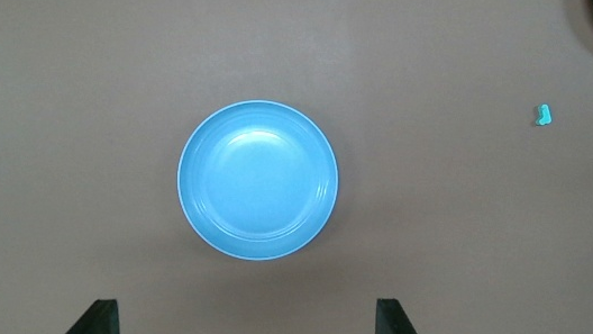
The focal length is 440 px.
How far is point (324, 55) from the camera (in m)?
0.56
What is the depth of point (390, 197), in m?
0.56
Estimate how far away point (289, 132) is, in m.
0.55
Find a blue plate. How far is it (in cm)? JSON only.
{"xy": [256, 169], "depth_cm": 55.4}
